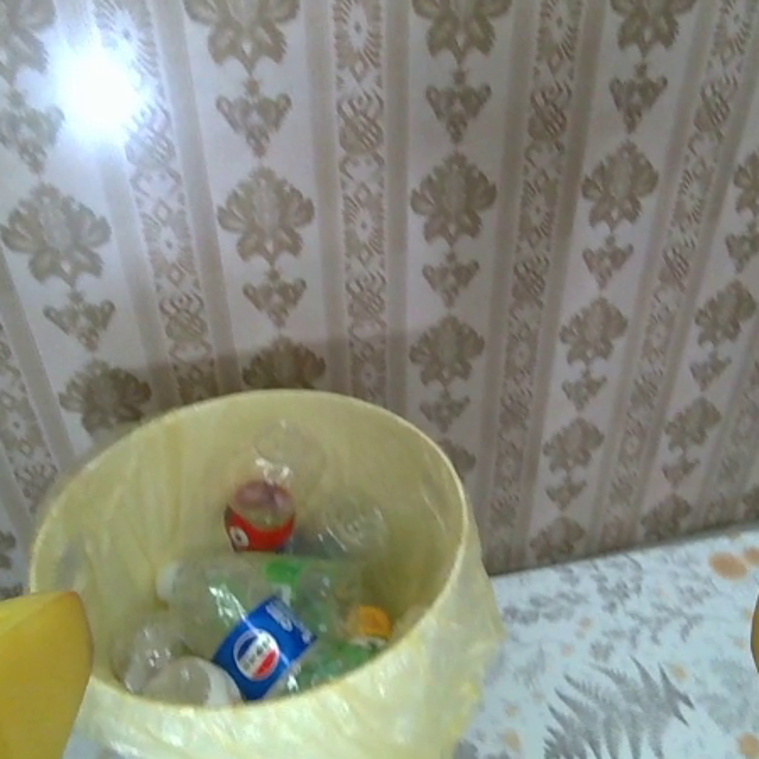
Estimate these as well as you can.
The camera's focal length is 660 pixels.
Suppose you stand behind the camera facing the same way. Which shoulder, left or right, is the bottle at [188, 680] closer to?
left
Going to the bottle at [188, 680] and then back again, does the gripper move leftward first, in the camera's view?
yes
